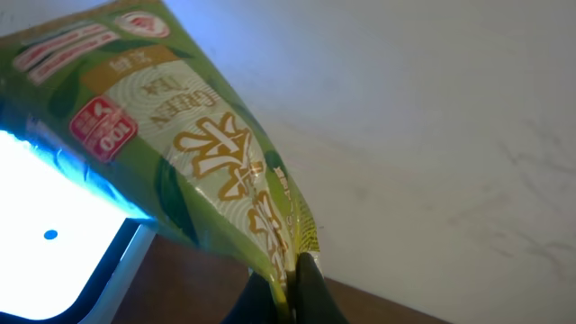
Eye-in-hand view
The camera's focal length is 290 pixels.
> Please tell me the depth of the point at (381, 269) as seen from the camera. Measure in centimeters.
27.5 centimeters
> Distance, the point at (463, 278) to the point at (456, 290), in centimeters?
2.1 centimeters
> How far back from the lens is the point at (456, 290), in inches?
11.7 inches
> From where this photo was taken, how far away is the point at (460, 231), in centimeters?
24.6 centimeters
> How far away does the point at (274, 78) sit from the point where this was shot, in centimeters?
17.1 centimeters
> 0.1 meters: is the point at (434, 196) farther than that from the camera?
yes
